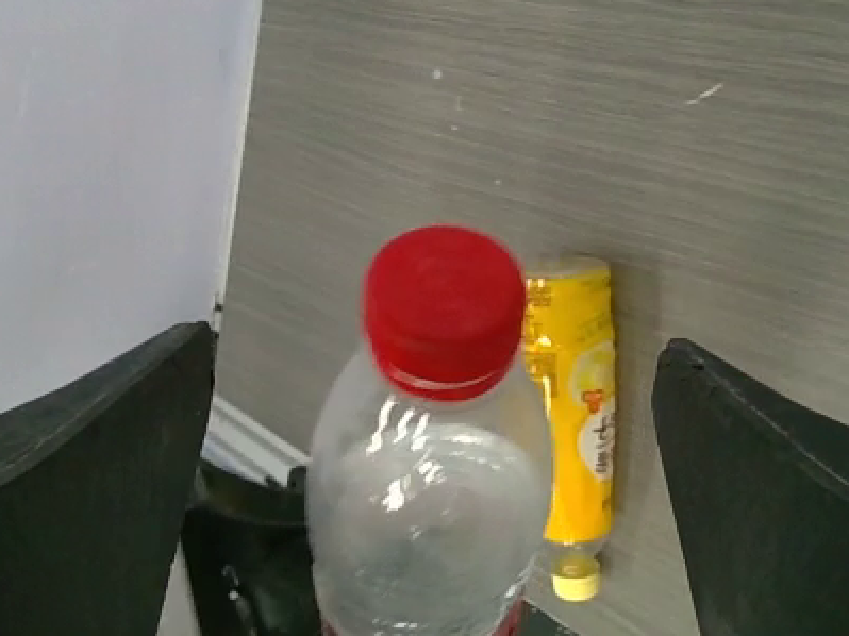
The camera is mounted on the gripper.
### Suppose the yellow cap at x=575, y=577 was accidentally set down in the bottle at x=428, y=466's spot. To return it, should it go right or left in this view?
Right.

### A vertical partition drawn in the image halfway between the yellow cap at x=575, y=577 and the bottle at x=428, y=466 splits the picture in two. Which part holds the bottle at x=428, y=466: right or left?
Left.

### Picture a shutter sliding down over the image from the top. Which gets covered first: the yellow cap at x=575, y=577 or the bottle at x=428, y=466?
The bottle.

